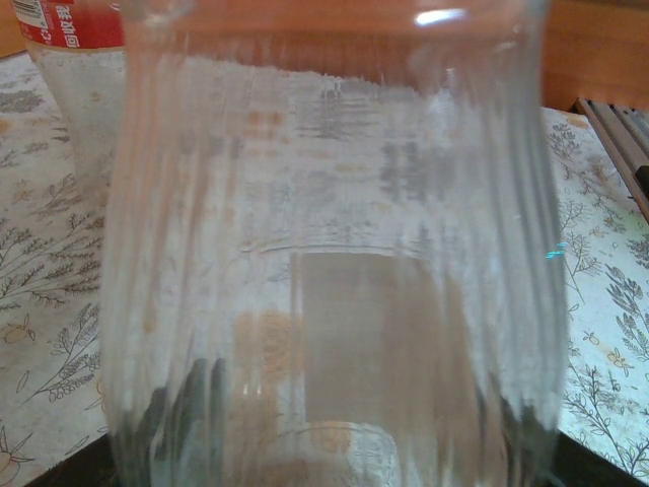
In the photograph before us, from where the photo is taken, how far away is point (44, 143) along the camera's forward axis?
33.9 centimetres

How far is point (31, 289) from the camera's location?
222 millimetres

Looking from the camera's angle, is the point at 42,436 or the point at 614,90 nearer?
the point at 42,436

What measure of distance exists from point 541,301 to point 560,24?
1.480 ft

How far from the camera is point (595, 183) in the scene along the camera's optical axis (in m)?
0.39

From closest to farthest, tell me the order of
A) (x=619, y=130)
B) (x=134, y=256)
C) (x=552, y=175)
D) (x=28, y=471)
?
(x=28, y=471)
(x=134, y=256)
(x=552, y=175)
(x=619, y=130)

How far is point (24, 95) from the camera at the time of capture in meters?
0.40

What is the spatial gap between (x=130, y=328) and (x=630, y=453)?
25.3 centimetres

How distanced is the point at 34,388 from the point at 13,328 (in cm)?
4.2

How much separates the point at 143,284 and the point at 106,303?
0.03 m

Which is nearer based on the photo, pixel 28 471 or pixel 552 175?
pixel 28 471

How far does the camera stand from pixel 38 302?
216 mm

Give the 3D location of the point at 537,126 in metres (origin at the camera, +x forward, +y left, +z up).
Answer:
(0.465, -0.252, 0.138)

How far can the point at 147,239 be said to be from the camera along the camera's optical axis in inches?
8.93

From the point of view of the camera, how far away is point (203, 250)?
8.59 inches

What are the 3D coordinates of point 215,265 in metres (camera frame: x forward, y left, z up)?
(0.212, 0.059, -0.012)

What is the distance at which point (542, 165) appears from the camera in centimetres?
38.7

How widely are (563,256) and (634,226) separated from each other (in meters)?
0.10

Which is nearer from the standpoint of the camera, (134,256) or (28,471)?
(28,471)

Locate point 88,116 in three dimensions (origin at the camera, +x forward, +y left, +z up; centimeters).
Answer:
(21.4, 12.9, 6.9)

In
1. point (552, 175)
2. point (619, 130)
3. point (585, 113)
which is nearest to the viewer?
point (552, 175)

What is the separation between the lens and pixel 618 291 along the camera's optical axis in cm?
27.0

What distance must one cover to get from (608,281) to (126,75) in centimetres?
33.5
